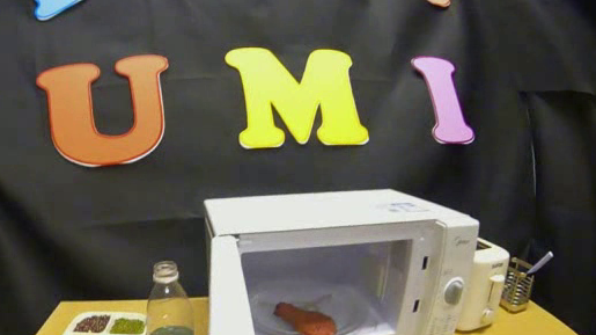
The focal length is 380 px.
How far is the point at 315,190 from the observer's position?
0.906 m

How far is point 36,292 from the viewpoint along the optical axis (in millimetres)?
648

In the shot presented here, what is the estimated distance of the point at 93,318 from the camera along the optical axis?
1.757 ft

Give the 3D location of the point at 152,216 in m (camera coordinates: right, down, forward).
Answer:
(-0.318, 0.119, 0.755)

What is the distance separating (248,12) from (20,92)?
1.964 feet

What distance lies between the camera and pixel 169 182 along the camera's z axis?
77.7cm

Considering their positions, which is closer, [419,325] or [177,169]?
[419,325]

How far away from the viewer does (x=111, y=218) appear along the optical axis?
2.365 ft

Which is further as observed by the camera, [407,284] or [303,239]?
[407,284]

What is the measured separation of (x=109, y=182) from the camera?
72.6cm

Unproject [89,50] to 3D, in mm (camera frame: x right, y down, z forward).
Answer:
(-437, -337, 736)

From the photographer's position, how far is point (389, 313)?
1.836ft

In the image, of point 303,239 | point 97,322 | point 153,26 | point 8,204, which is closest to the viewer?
point 303,239

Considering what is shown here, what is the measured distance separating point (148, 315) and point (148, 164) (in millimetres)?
471

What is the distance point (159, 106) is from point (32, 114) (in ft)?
0.952

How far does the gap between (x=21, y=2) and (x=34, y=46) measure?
167 millimetres

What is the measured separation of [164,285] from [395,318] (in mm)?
376

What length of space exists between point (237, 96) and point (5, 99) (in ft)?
1.776

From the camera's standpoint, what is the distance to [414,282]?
525 mm

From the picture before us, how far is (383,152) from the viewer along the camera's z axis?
963 mm

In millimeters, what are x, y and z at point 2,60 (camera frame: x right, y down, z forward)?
(-632, -341, 647)

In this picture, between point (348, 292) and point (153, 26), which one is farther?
point (153, 26)

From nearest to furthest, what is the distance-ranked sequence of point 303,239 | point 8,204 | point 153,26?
1. point 303,239
2. point 8,204
3. point 153,26
